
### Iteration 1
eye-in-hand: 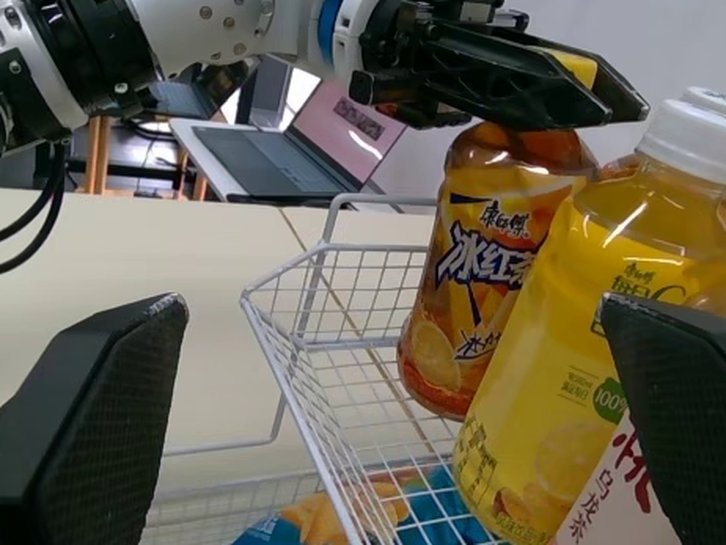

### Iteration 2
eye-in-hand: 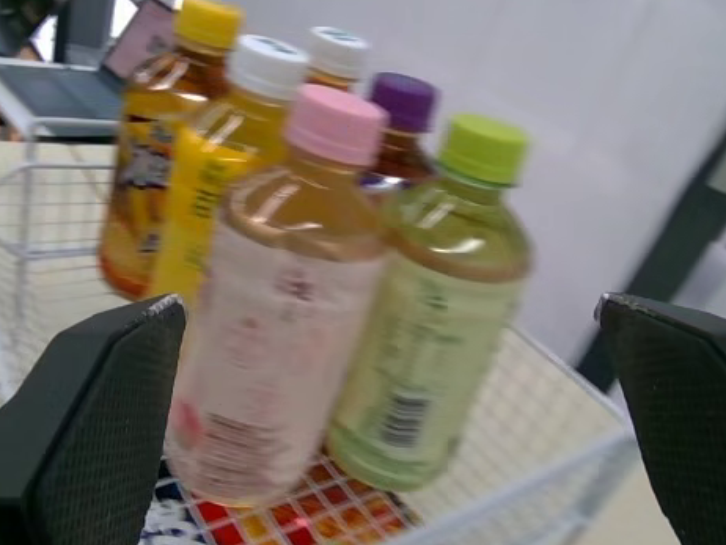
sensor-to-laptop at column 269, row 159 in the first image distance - 1218 millimetres.
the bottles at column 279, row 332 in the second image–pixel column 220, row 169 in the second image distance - 78 millimetres.
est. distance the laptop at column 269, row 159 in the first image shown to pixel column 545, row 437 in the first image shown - 1070 millimetres.
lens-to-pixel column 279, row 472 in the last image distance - 242 millimetres.
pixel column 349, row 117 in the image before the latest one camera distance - 1279 millimetres.
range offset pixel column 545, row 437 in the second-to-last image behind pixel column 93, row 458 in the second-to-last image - 150 millimetres.
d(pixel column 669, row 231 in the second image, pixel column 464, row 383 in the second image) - 562 millimetres.
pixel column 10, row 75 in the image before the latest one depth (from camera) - 255 millimetres.
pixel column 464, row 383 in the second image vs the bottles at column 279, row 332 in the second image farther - Pixel column 464, row 383 in the second image.
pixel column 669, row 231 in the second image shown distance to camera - 713 millimetres.
